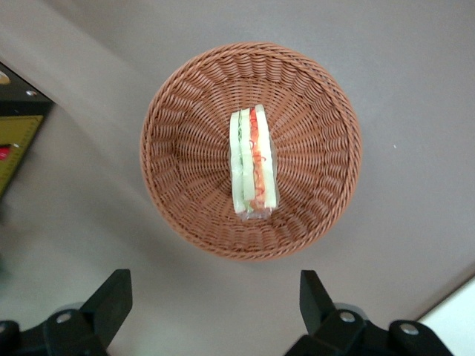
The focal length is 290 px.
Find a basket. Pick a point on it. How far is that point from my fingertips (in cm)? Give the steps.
Where the fingertips would meet: at (218, 274), depth ≈ 16.3 cm
Basket: at (185, 103), depth ≈ 40.1 cm
Ahead = object depth - fingertip depth = 40.1 - 16.3 = 23.8 cm
Right of the fingertips ≈ -6.3 cm
Down from the fingertips ≈ -16.2 cm
Total distance = √(ahead² + right² + down²) = √(23.8² + (-6.3)² + (-16.2)²) = 29.5 cm
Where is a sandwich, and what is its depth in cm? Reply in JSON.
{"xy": [252, 163], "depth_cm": 33.8}
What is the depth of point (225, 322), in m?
0.513
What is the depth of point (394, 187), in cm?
42.9
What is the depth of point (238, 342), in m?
0.521
